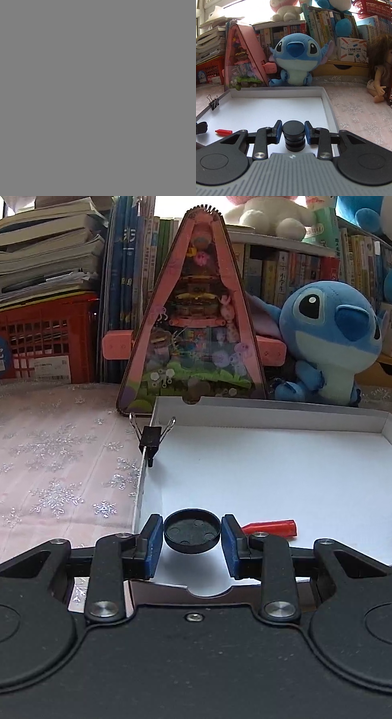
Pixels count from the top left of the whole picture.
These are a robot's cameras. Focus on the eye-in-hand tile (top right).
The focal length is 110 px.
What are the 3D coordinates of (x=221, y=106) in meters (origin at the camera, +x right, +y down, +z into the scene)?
(-0.217, 0.026, 0.286)

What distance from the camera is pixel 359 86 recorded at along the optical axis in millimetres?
375

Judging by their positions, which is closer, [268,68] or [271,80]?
[271,80]

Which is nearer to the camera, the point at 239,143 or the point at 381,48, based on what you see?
the point at 239,143

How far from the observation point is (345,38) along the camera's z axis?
0.35 metres

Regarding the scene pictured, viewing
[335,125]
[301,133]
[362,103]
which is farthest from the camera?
[362,103]

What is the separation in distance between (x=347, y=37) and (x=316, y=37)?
0.13 metres

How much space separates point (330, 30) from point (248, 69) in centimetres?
36.3

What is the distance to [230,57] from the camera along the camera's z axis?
320 millimetres

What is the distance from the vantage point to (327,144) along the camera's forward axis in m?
0.07

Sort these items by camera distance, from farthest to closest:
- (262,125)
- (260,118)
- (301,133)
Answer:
(260,118) → (262,125) → (301,133)

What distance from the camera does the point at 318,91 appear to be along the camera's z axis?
0.31 meters

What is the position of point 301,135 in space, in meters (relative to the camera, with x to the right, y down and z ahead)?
(0.010, 0.046, 0.134)

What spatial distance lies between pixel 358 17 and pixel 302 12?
298 millimetres

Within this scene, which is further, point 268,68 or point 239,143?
point 268,68

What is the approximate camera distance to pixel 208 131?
0.20 m

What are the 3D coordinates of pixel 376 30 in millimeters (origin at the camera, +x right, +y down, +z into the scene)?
(352, -283, 315)

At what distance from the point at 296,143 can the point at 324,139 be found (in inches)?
2.97

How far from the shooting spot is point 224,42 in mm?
387

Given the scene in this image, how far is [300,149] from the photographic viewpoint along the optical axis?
0.15 meters

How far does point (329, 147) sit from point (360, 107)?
0.25 m

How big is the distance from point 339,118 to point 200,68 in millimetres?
656

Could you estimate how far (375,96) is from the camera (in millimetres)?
277
